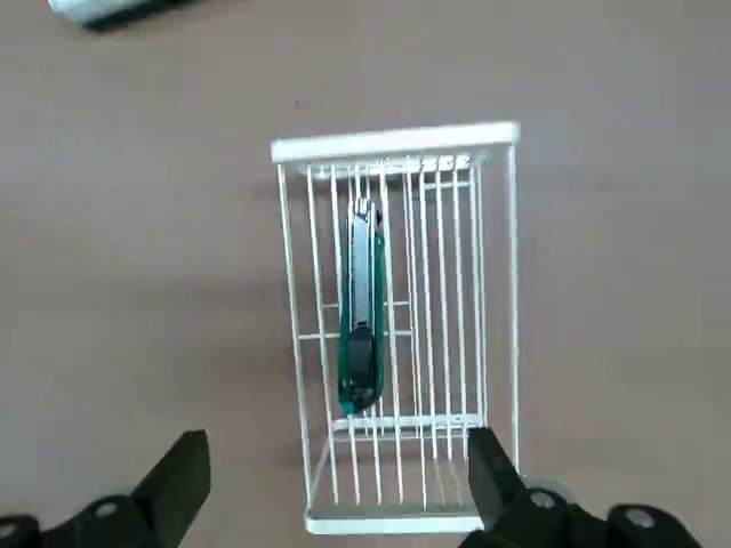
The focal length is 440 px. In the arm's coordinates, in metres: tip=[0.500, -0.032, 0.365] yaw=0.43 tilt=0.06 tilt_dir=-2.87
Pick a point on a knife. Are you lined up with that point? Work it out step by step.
Knife: pixel (360, 314)
Going straight down, the gripper lands at: (375, 309)
Error right in the image ≈ -0.013 m
Error up in the image ≈ -0.004 m
Image right, in the arm's axes = (cos(yaw), sin(yaw)) = (cos(0.43), sin(0.43)) = (0.909, 0.417)
Image up, in the arm's axes = (-sin(yaw), cos(yaw)) = (-0.417, 0.909)
Move = error right × image right + error up × image up = -0.013 × (0.909, 0.417) + (-0.004) × (-0.417, 0.909) = (-0.010, -0.009) m
New position = tip + move = (0.500, -0.032) + (-0.010, -0.009) = (0.490, -0.041) m
Length of the move = √((-0.010)² + (-0.009)²) = 0.013 m
Lined up (within 0.02 m)? 0.013 < 0.02, so yes
